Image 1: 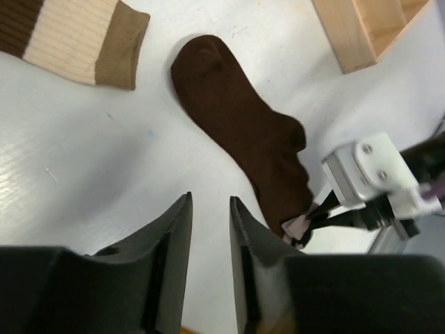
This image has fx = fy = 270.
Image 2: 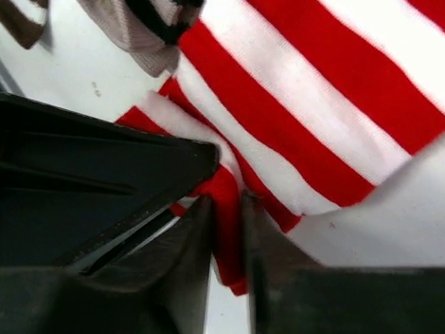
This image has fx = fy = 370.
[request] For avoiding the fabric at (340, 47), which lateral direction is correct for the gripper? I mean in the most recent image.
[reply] left
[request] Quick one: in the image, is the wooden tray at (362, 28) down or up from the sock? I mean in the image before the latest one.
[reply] up
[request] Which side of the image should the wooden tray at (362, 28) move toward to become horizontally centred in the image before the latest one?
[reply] left
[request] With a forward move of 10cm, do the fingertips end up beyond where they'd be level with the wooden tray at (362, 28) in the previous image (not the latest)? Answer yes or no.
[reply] no
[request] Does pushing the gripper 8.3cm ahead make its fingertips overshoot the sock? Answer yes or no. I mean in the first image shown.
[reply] no
